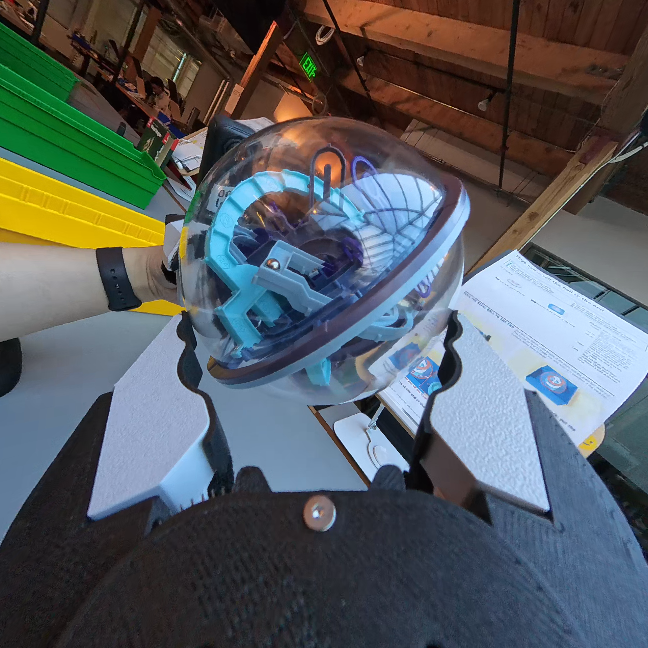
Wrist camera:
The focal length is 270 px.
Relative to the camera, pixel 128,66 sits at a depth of 423.9cm.
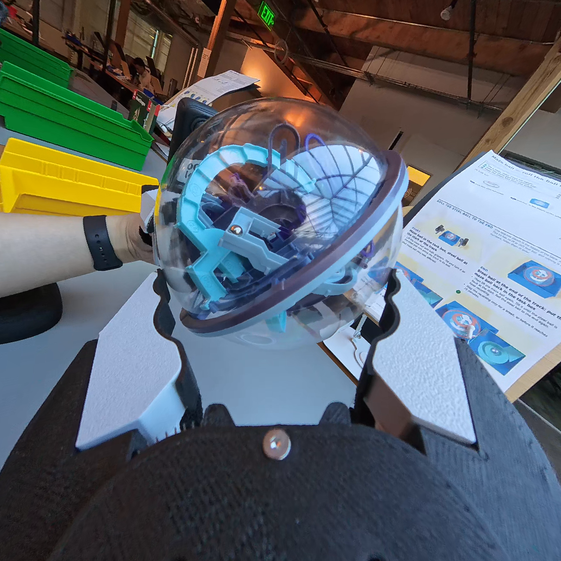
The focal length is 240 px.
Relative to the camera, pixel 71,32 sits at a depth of 454.0cm.
